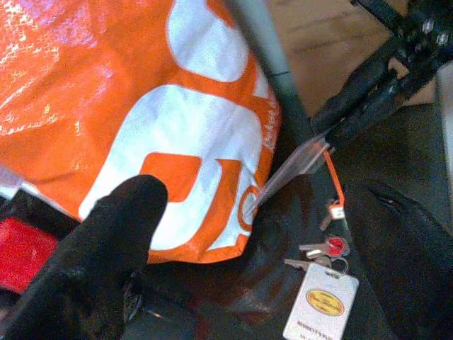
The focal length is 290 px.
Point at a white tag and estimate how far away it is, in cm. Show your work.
Pixel: (321, 308)
Endpoints: (296, 299), (347, 318)
Size in the image = sqrt((347 - 296)^2 + (318 - 299)^2) = 54 px
Actual size: about 5.1 cm
Depth = focal length * actual size / size in the image = 290 * 5.1 / 54 = 27.4 cm
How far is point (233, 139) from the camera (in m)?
0.308
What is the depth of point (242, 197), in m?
0.323
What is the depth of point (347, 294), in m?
0.276
